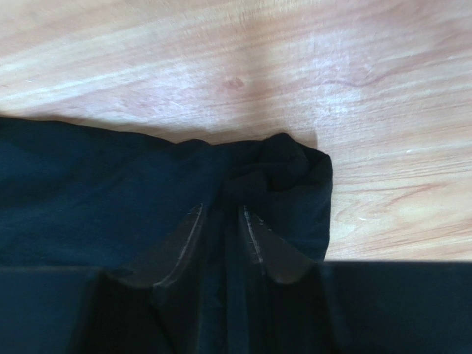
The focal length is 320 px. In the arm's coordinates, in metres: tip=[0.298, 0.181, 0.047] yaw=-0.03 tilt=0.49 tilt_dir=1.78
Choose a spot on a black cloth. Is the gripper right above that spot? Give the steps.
Black cloth: pixel (43, 193)
Where the gripper would land: (226, 196)
Gap right in the picture ≈ -0.106 m
Gap up in the picture ≈ -0.004 m
Picture right, in the arm's axes = (cos(yaw), sin(yaw)) = (cos(-0.03), sin(-0.03)) = (1.000, -0.030)
Picture up, in the arm's axes = (-sin(yaw), cos(yaw)) = (0.030, 1.000)
Move = gap right × picture right + gap up × picture up = -0.106 × (1.000, -0.030) + (-0.004) × (0.030, 1.000) = (-0.106, -0.001) m
New position = tip + move = (0.298, 0.181) + (-0.106, -0.001) = (0.192, 0.180) m
Length of the move = √((-0.106)² + (-0.001)²) = 0.106 m
Lined up (within 0.02 m)? 0.106 ≥ 0.02, so no
